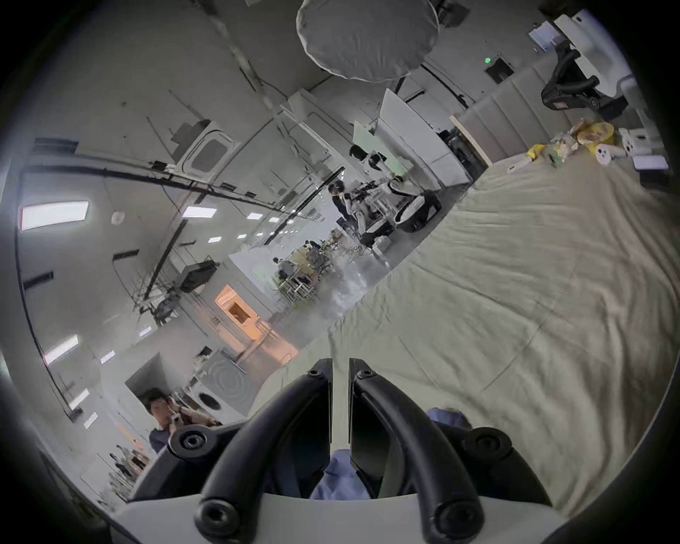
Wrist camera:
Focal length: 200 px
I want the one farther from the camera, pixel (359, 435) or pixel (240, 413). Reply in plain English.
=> That's pixel (240, 413).
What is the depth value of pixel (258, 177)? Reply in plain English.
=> It's 6.98 m away.
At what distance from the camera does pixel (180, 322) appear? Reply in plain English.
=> 5.86 m from the camera.
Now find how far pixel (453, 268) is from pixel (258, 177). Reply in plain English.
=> Looks like 8.23 m.
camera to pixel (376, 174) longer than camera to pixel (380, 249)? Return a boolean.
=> False
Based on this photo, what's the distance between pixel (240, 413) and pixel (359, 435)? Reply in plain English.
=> That's roughly 2.57 m.
